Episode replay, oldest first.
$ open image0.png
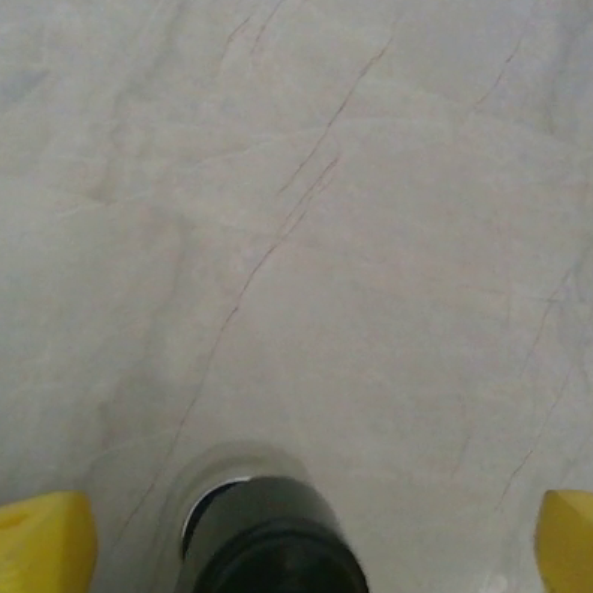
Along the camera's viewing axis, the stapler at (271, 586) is 8.0 cm out.
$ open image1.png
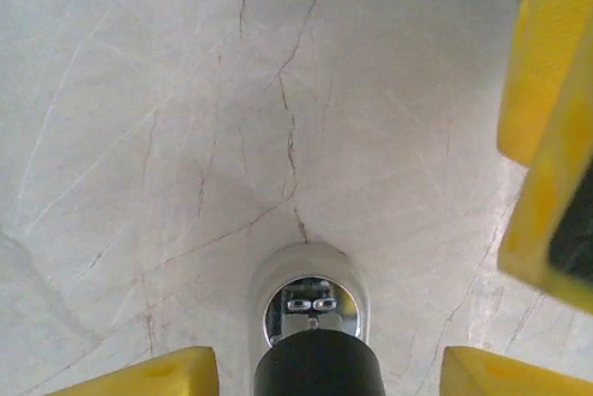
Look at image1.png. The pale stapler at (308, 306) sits 3.8 cm from the gripper's fingertips.
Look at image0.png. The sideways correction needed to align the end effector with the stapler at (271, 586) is 0.6 cm left.
